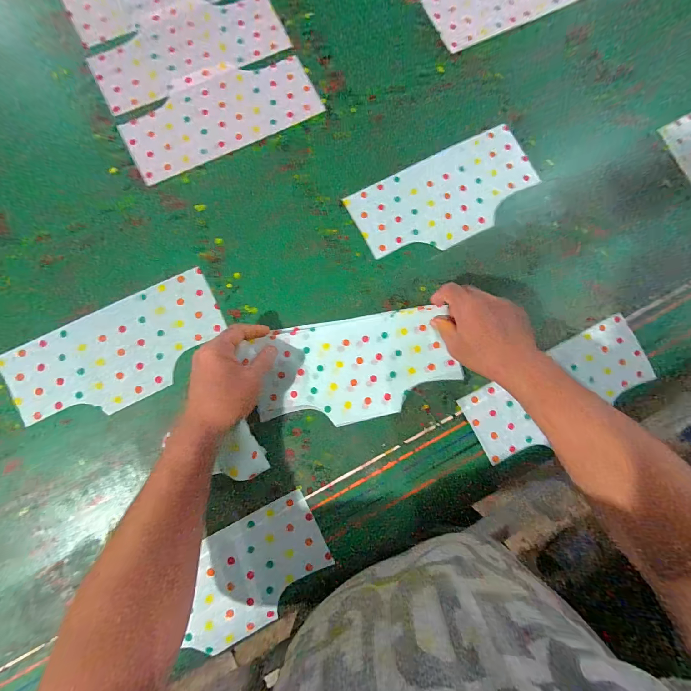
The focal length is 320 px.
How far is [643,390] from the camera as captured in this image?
447 mm

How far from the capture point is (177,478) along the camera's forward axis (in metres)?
0.32

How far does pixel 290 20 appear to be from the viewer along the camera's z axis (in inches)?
19.96

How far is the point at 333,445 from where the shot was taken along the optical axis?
17.21 inches

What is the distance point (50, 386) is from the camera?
0.43 metres

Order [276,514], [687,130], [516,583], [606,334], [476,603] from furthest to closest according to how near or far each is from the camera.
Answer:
1. [687,130]
2. [606,334]
3. [276,514]
4. [516,583]
5. [476,603]

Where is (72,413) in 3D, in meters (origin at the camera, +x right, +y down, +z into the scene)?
(-0.367, 0.091, 0.427)

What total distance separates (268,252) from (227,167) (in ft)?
0.48

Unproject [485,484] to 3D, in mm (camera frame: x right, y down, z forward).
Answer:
(195, 194, 442)

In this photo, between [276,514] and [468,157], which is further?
[468,157]

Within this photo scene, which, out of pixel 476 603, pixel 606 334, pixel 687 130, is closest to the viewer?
pixel 476 603

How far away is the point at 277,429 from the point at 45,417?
1.018 feet

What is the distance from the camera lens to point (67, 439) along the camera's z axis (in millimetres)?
425

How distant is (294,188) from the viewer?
0.47m

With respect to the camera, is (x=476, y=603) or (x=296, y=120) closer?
(x=476, y=603)

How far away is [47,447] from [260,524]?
0.30 meters

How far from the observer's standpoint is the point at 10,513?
409 millimetres

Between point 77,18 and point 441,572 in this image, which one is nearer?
point 441,572

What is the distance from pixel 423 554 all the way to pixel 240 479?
228mm

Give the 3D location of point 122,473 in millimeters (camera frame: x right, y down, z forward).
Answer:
(-297, 170, 423)

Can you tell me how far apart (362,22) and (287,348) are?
548 millimetres

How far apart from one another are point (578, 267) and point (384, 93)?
41.0 cm

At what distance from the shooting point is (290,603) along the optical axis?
0.42 m
